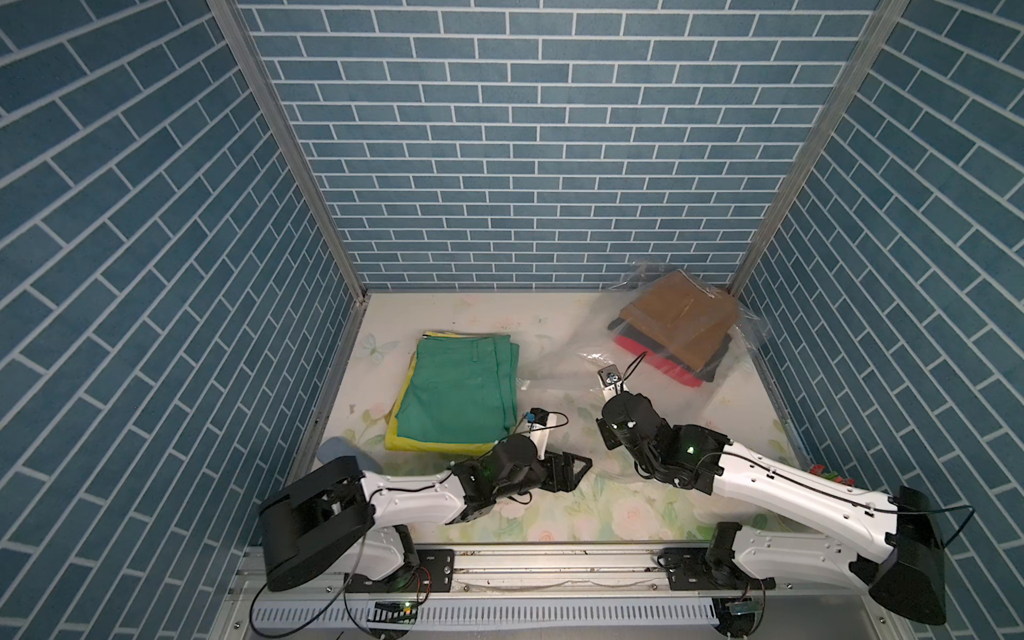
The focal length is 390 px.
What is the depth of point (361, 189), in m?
0.997
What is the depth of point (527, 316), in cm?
117.7
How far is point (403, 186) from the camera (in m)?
0.994
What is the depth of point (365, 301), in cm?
123.6
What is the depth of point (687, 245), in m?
1.145
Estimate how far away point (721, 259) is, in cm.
118.9
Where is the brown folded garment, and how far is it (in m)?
(678, 312), 1.076 m
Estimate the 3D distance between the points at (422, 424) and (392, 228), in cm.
56.3
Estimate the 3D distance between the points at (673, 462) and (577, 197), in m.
0.716
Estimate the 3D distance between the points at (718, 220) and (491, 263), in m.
0.652
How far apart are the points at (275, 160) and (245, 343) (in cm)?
41.5
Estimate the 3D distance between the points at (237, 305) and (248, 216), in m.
0.184
